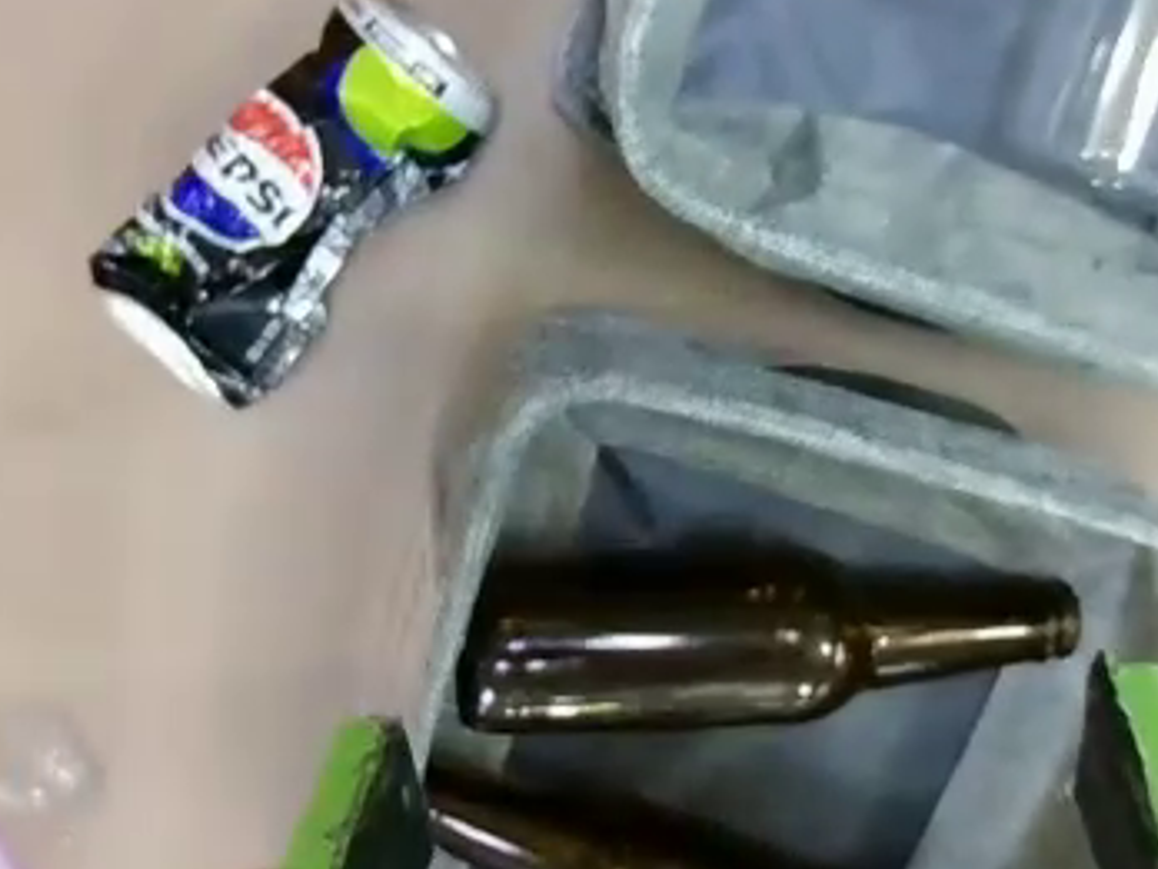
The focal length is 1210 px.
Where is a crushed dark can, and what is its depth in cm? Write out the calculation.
Position in the image: (217, 274)
Edge pixels: (154, 350), (455, 44)
Size in pixels = √((455 - 154)² + (350 - 44)²) = 429 px
Actual size ≈ 12.0 cm
Distance from the camera = focal length × actual size / size in pixels = 1210 × 12.0 / 429 = 33.8 cm
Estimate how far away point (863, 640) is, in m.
0.34
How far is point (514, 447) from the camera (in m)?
0.29
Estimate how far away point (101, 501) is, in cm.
39.9
